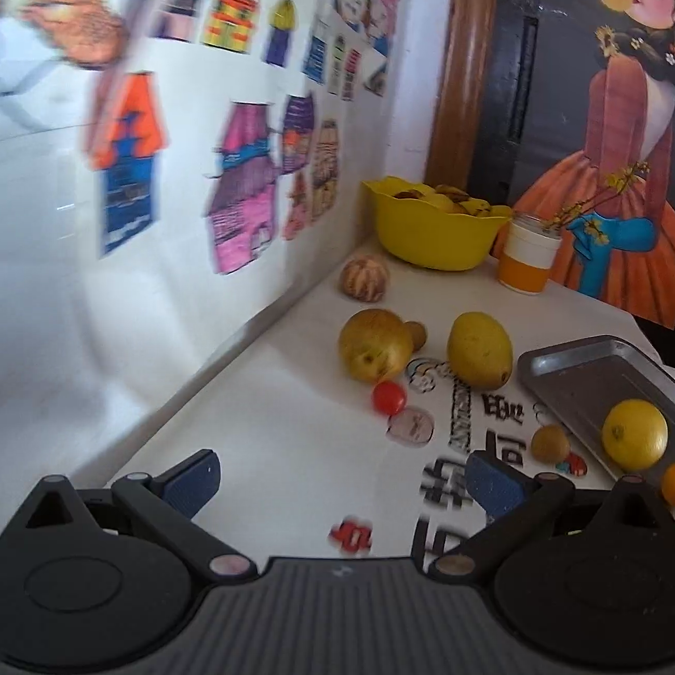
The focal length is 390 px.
In real life, the one that is shorter in length out of the cherry tomato at pixel <387, 397> and the big yellow fruit at pixel <635, 430> is the cherry tomato.
Which way the cherry tomato at pixel <387, 397> moves to reach the big yellow fruit at pixel <635, 430>, left or right in the image: right.
